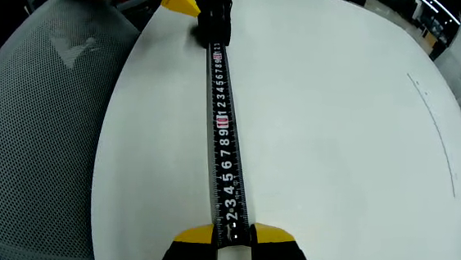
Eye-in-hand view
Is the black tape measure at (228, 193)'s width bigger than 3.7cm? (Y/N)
N
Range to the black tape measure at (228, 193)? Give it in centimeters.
Roughly 11.9cm from the viewpoint.
